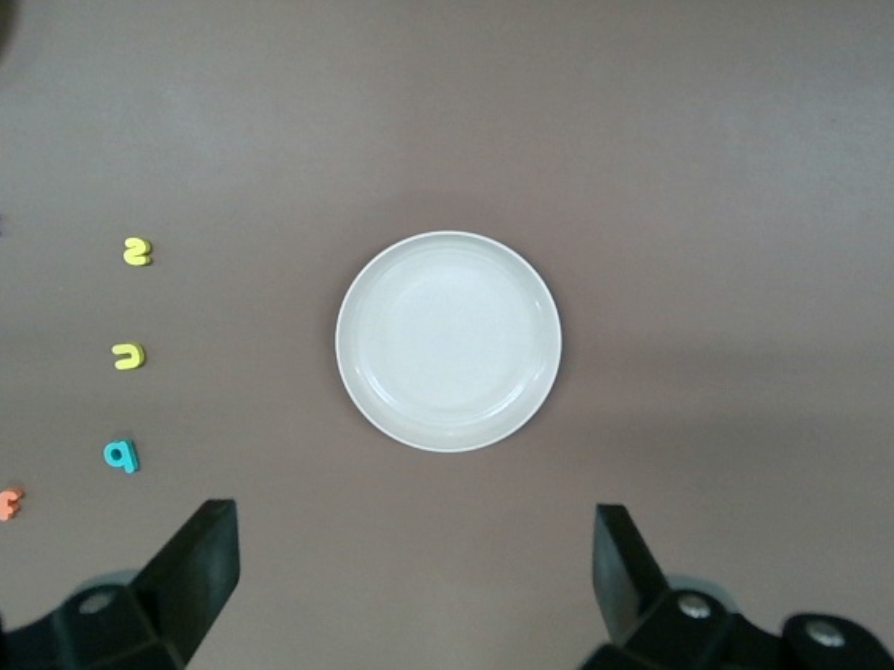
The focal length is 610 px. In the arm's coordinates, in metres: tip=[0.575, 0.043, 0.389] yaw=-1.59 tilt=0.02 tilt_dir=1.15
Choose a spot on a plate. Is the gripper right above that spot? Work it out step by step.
Plate: pixel (448, 329)
Going straight down, the gripper lands at: (452, 316)
Gap right in the image ~ -0.003 m
Gap up in the image ~ -0.012 m
Image right, in the arm's axes = (cos(yaw), sin(yaw)) = (cos(-1.59), sin(-1.59)) = (-0.019, -1.000)
Image up, in the arm's axes = (-sin(yaw), cos(yaw)) = (1.000, -0.019)
Move = gap right * image right + gap up * image up = -0.003 * (-0.019, -1.000) + (-0.012) * (1.000, -0.019) = (-0.012, 0.003) m
Target = tip + move = (0.575, 0.043) + (-0.012, 0.003) = (0.563, 0.046) m
Length of the move = sqrt((-0.012)**2 + 0.003**2) = 0.012 m
Lined up (within 0.02 m)? 0.012 < 0.02, so yes
